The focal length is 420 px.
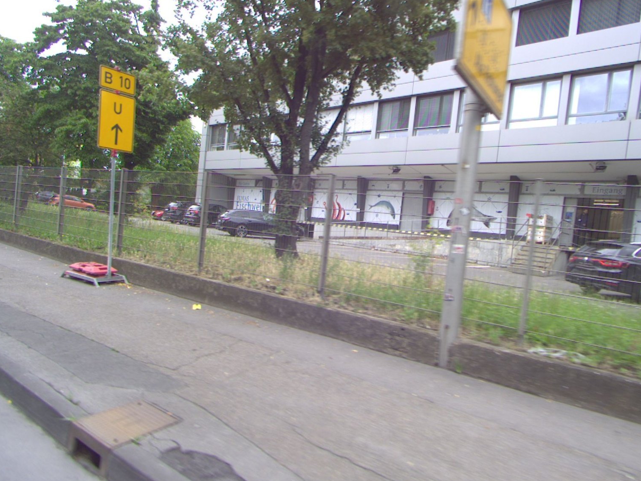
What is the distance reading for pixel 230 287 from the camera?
6192mm

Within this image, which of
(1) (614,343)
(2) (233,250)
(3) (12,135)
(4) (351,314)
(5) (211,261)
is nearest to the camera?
(1) (614,343)

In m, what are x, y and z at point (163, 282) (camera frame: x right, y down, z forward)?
(-2.59, 0.68, 7.18)

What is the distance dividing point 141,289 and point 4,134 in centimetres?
1108

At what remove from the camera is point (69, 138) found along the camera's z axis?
1326 centimetres

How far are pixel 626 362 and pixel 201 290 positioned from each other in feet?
18.1

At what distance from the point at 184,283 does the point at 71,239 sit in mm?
4544

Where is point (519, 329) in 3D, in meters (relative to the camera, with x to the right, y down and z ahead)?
(2.11, 0.90, 4.26)

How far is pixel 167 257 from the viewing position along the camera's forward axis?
7.90 meters

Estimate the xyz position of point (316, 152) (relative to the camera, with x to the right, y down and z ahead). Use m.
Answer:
(-0.07, -1.64, 8.25)

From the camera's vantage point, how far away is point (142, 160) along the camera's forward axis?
1521 centimetres

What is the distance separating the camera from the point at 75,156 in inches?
517

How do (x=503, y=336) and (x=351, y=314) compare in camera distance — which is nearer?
(x=503, y=336)

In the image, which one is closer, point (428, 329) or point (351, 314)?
point (428, 329)

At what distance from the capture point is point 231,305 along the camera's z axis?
242 inches

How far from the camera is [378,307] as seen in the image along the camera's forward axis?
16.8 ft

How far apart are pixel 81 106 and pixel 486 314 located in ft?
47.4

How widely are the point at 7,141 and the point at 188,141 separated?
47390 millimetres

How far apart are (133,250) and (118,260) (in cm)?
52

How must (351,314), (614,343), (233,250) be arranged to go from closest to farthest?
(614,343)
(351,314)
(233,250)

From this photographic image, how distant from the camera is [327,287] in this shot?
6.04 metres

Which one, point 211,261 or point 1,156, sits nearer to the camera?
point 211,261

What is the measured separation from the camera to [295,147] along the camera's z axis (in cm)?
800
